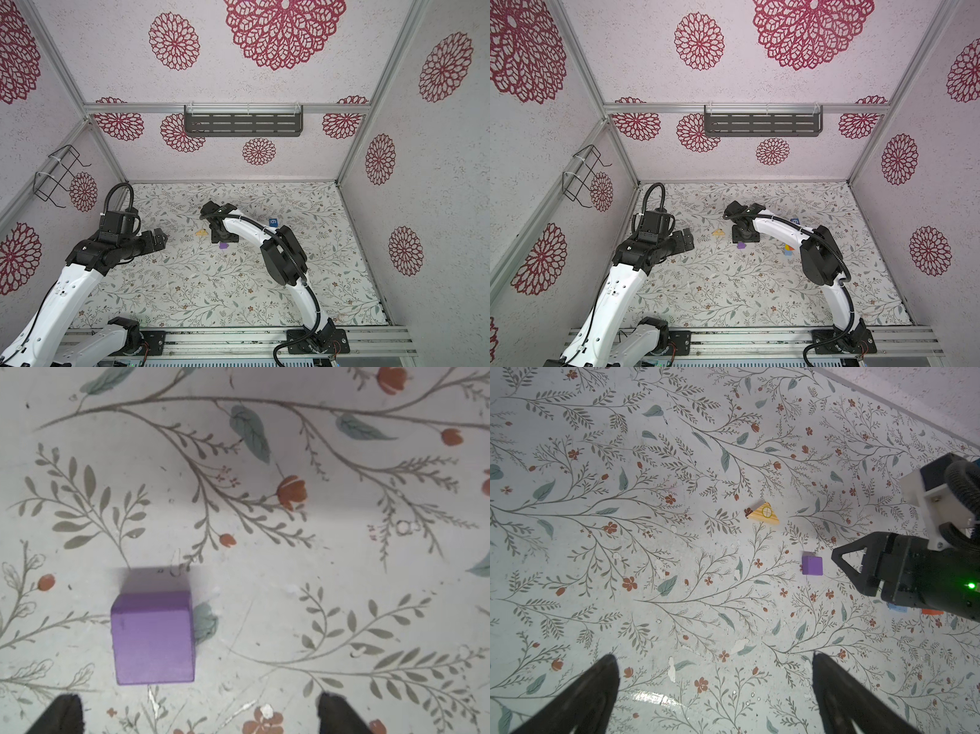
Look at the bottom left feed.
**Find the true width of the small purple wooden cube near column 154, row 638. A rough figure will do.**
About 3cm

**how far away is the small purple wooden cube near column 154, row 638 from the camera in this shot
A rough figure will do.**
About 15cm

